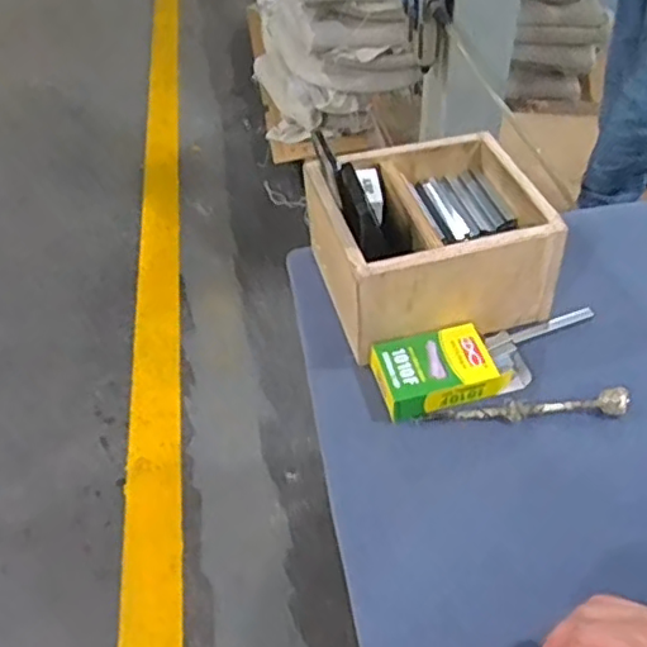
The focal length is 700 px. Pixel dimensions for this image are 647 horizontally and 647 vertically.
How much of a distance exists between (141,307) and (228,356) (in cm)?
29.5

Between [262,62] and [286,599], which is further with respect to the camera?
[262,62]

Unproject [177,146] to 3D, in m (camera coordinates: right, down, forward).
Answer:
(-0.477, -0.585, 2.351)

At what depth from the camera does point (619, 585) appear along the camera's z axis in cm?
59.0

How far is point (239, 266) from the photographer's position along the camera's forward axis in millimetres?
1969

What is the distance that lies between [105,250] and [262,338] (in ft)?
1.88

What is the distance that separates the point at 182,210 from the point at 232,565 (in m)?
1.07

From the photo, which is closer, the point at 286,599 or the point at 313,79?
the point at 286,599

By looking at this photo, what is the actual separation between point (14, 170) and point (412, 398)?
81.05 inches

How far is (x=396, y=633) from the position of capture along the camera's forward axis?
0.57m

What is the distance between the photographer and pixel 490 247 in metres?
0.66

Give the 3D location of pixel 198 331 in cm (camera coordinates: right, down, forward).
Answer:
(-30.9, 1.7, 179.0)

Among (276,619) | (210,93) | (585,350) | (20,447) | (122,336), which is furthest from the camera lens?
(210,93)

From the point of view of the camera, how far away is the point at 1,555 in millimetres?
1472

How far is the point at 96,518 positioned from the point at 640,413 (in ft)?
3.84

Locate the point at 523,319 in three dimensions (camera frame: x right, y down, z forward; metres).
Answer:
(0.221, -0.004, 0.764)

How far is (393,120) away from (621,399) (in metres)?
1.57

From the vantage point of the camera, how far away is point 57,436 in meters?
1.65

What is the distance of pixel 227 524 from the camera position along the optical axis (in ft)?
4.79

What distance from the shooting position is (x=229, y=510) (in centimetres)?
148.2

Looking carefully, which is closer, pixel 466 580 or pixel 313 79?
pixel 466 580

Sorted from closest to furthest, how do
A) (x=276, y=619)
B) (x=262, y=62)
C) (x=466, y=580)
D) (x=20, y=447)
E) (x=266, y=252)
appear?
(x=466, y=580) → (x=276, y=619) → (x=20, y=447) → (x=266, y=252) → (x=262, y=62)

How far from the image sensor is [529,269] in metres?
0.70
